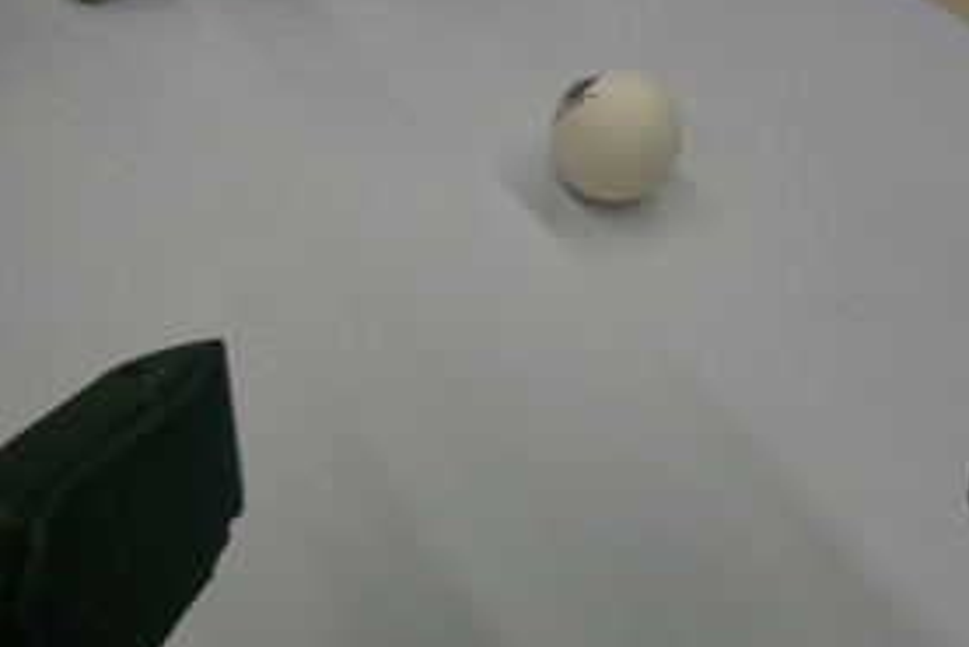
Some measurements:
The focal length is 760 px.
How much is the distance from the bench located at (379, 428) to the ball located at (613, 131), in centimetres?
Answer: Around 10.5 centimetres.
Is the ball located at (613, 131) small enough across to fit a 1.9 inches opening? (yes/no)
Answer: Yes.
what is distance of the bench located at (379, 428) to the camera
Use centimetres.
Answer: 18.2 centimetres from the camera.
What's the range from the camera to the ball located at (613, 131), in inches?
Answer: Around 8.5 inches.
